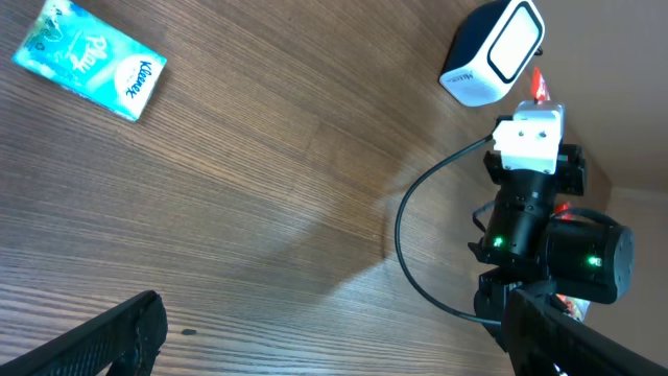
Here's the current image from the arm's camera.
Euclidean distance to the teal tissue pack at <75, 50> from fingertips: 244 mm
